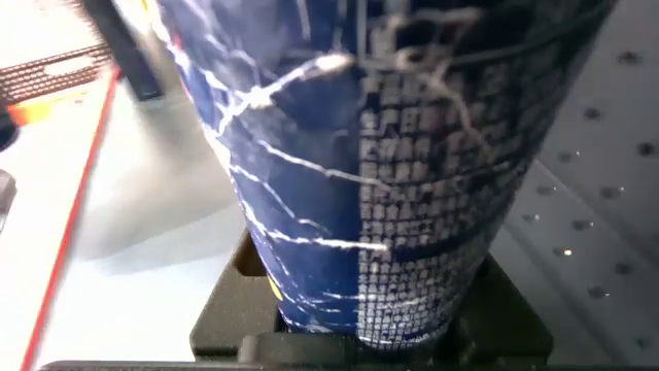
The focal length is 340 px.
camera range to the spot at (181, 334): 197 millimetres
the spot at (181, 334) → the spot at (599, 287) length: 230 millimetres
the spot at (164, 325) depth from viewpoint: 201 millimetres
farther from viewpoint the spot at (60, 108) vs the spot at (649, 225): the spot at (60, 108)
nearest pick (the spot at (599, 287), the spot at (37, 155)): the spot at (599, 287)
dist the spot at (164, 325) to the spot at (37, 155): 562 millimetres
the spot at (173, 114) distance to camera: 338 millimetres
